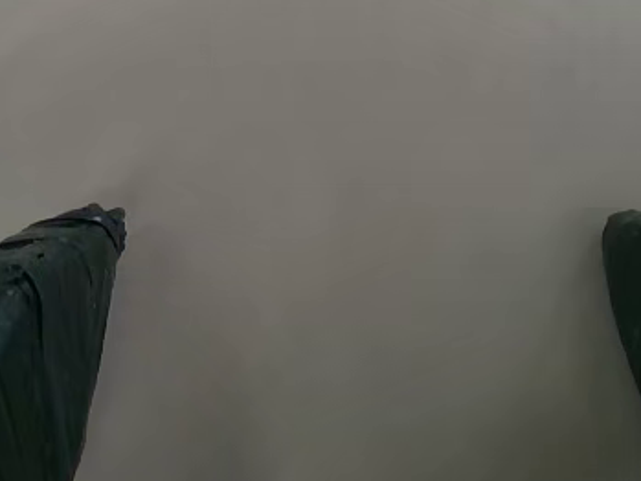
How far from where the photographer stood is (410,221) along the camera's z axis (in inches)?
4.26

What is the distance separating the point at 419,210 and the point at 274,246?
2.2 cm

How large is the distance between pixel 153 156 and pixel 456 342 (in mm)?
55

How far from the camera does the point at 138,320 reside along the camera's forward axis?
10.0 cm

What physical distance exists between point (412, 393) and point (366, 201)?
1.18 inches

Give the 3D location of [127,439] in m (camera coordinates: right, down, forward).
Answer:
(-0.024, 0.025, 0.091)

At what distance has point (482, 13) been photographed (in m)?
0.128

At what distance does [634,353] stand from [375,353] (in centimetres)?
3.2

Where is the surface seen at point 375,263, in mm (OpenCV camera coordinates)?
(8, 3, 105)

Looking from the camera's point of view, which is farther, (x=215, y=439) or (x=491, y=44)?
(x=491, y=44)

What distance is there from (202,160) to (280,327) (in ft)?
0.103

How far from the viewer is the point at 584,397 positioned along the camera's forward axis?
0.095 metres

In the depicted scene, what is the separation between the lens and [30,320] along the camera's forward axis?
69mm

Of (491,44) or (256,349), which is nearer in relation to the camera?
(256,349)

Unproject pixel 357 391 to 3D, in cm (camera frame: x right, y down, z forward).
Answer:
(0.5, 1.9, 9.5)

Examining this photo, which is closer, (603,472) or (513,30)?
(603,472)

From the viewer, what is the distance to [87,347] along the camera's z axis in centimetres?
9.2

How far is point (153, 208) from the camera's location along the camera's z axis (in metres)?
0.110

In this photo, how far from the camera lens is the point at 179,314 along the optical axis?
101mm

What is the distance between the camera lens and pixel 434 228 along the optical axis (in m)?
0.108
